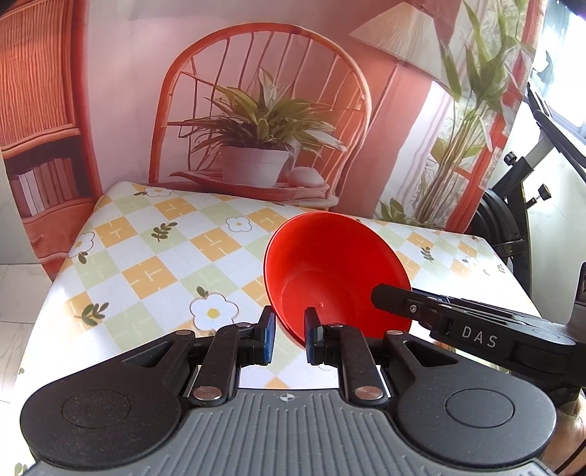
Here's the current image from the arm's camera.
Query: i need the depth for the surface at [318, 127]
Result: Approximately 50.7 cm.
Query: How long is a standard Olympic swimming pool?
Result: A standard Olympic swimming pool is 50 metres long.
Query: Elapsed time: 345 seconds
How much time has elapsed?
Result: 345 seconds
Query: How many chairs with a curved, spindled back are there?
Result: There is one chair with a curved, spindled back.
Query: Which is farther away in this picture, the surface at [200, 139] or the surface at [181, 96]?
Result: That's the surface at [200, 139].
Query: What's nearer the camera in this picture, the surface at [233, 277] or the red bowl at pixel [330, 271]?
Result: The red bowl at pixel [330, 271] is nearer the lens.
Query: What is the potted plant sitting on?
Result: The potted plant is sitting on the wooden chair.
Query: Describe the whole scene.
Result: A black gripper reaches over a table covered with a checked, flower-patterned cloth, with a red round object at its fingers. Behind the table are a wooden chair with a potted plant on it, a lampshade and a pink wall. Some shelving with books is at the left, and black equipment is at the right.
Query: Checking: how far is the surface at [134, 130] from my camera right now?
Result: About 40.5 cm.
